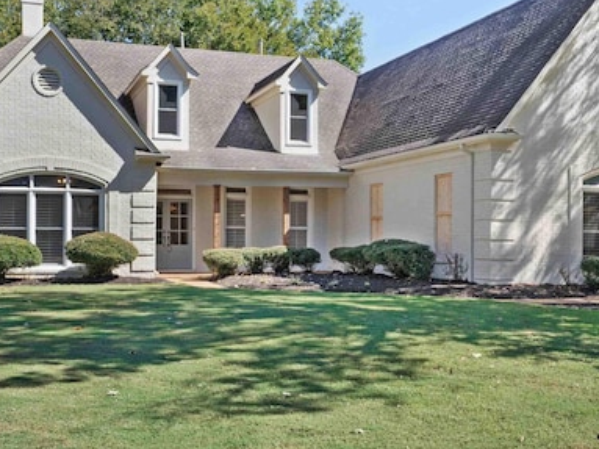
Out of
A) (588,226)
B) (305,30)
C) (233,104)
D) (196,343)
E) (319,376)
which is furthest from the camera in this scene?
(305,30)

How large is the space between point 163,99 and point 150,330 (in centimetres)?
1299

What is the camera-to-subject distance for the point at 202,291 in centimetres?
1542

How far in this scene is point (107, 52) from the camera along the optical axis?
24.1 m

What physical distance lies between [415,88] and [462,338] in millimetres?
14447

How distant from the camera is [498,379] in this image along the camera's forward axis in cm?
728

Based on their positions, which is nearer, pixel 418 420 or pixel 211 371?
pixel 418 420

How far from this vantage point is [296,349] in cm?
854

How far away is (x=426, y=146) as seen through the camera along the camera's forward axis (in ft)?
62.2

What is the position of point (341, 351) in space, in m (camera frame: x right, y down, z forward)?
(0.46, 1.39, 8.47)

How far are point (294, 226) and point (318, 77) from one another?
4.52m

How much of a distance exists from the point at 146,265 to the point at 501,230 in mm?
8557

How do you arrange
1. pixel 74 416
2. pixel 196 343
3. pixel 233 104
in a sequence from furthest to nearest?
pixel 233 104, pixel 196 343, pixel 74 416

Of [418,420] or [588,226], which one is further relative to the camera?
[588,226]

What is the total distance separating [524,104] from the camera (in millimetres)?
17303

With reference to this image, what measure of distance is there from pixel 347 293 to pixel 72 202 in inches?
291

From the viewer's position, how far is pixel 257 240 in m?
22.8

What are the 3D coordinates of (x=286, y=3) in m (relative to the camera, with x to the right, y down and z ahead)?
(-0.71, -12.61, 44.06)

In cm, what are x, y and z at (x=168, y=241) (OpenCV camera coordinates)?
(-387, 51, 2278)

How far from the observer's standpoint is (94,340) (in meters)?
9.19

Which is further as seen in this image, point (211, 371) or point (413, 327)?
point (413, 327)

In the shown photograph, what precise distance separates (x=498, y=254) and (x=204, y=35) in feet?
83.0

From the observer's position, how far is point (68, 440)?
5.32 meters
